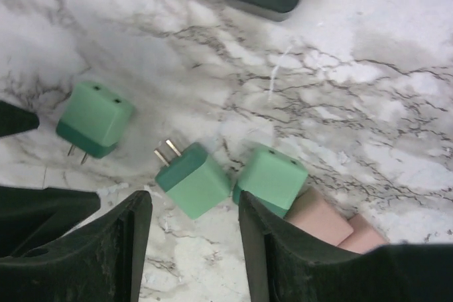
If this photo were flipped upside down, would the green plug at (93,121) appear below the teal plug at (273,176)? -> Yes
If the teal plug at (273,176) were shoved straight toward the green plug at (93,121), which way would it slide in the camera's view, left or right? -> Left
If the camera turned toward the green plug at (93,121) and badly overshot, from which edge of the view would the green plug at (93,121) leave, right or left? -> Right
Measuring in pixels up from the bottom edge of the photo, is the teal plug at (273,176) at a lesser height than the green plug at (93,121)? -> Yes
